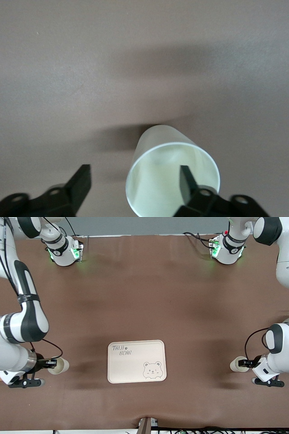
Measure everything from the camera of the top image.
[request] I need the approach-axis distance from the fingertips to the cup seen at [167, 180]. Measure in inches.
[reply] 1.3 in
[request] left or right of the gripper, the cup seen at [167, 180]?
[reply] right
